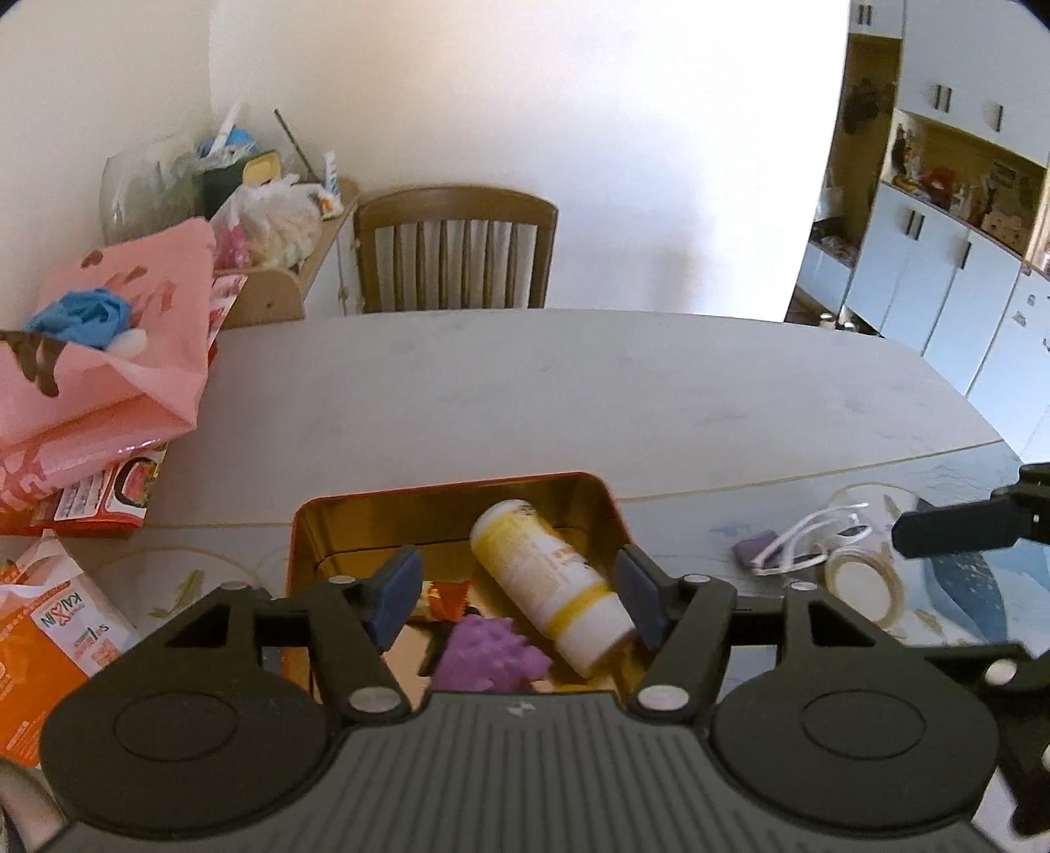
- the bottle range from camera: 24.1 cm
- viewer distance to the loose tape roll: 28.1 cm
- the bottle est. width: 4.5 cm
